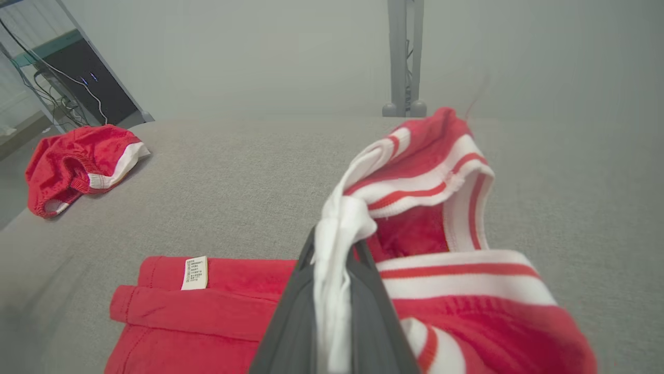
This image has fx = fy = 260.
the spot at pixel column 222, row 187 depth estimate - 338 millimeters
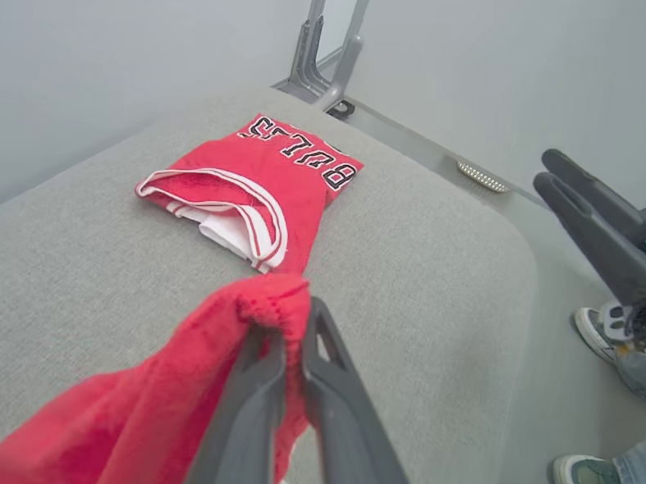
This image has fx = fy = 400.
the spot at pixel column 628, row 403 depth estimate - 737 millimeters
